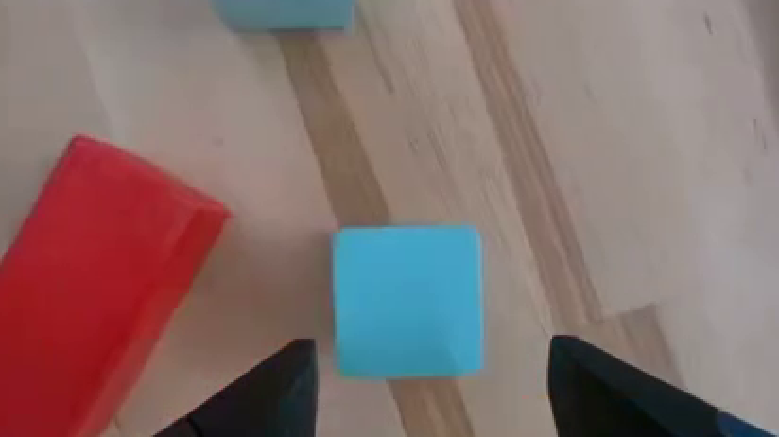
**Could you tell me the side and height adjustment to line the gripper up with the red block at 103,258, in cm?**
left: 6.5 and up: 1.4

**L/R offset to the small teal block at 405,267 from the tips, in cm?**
left: 0.6

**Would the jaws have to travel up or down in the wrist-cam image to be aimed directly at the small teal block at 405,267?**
up

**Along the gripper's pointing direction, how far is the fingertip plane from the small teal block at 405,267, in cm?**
1.8

